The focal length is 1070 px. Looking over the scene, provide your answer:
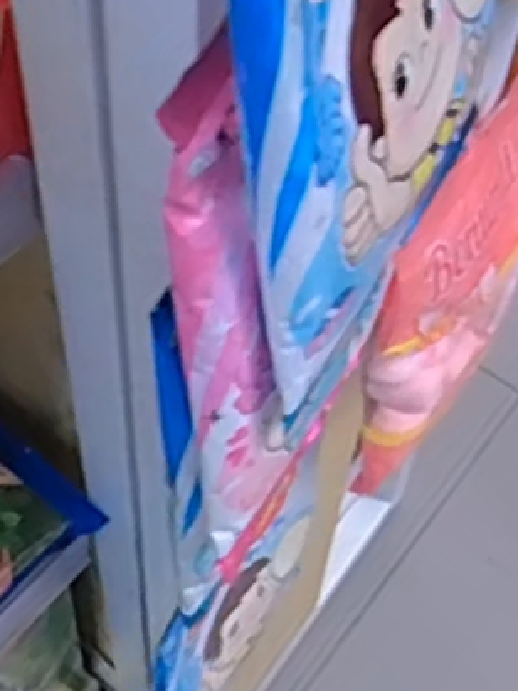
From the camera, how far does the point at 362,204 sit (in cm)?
26.0

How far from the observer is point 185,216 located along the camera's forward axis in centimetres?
23.1

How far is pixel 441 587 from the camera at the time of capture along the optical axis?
43.34 inches

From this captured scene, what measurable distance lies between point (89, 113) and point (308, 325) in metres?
0.095

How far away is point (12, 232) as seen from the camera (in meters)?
0.365

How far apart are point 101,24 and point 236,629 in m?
0.370

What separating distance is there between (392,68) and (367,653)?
92.9 cm

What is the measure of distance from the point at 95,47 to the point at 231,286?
81 mm

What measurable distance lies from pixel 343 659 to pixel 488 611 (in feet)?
0.497

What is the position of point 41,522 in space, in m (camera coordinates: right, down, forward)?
(-0.104, 0.083, 0.513)

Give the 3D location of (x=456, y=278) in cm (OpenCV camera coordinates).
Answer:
(7.9, -2.8, 43.0)

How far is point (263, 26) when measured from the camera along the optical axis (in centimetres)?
19.1

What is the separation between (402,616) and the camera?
43.54 inches

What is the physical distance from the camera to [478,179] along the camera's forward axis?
43.1 cm

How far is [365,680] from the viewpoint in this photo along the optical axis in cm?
110.5

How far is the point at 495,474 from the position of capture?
1103 millimetres

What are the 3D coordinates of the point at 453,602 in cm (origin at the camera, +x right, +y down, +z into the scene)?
(19.2, 25.3, 110.1)
